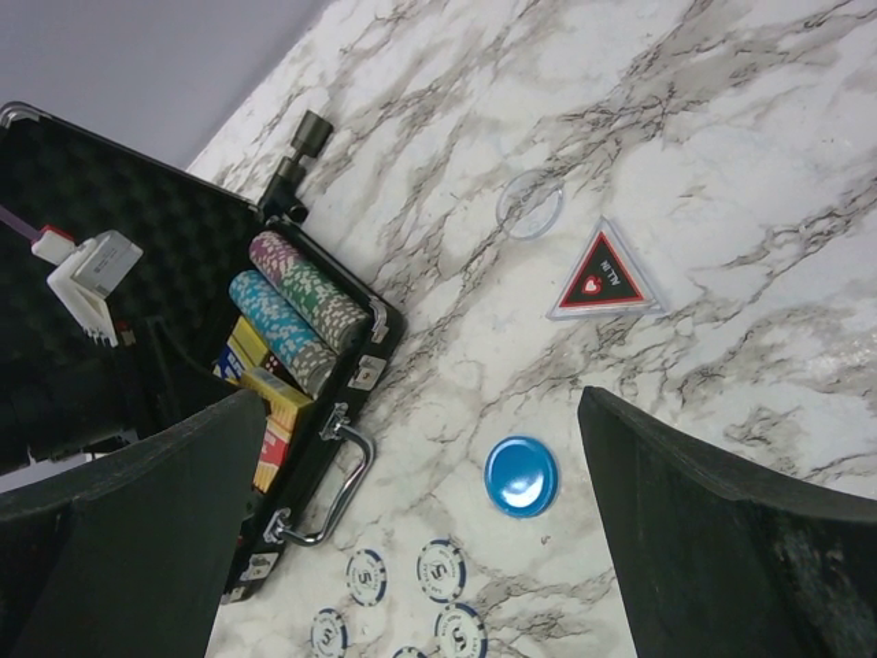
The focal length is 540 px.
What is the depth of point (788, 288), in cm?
26.9
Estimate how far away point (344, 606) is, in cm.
41.5
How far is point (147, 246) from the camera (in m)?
0.482
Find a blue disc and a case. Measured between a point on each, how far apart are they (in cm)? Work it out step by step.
Blue disc: at (522, 479), depth ≈ 33.6 cm
Case: at (69, 178), depth ≈ 41.6 cm
Offset in the image plane ≈ 40.2 cm
Depth offset = 41.6 - 33.6 = 8.0 cm
Straight-line distance = √(offset in the image plane² + depth offset²) = √(40.2² + 8.0²) = 41.0 cm
